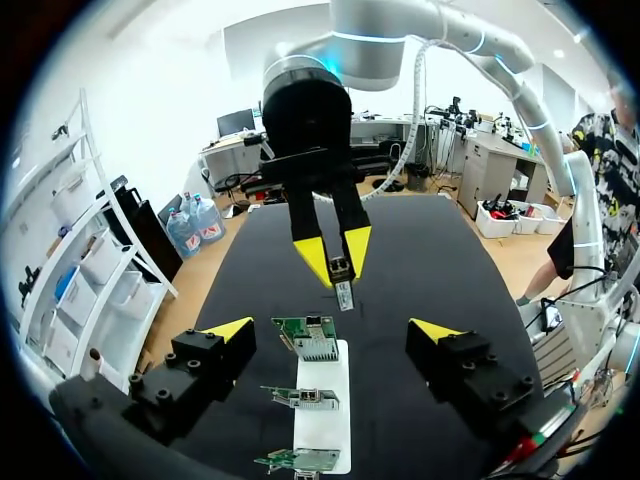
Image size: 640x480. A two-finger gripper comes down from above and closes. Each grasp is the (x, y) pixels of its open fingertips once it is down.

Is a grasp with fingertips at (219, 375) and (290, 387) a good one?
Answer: No

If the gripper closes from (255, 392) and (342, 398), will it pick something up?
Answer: Yes

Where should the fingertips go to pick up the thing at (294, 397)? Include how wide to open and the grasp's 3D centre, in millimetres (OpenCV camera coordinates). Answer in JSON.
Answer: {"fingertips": [[294, 413], [296, 382]], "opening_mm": 34, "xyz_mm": [-33, 147, 161]}

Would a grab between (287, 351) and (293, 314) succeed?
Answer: Yes

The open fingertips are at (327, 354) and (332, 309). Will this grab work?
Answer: Yes

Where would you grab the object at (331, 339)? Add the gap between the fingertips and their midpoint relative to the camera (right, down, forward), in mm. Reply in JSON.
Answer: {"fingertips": [[270, 328], [343, 333]], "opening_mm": 85, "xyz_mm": [-27, 97, 219]}

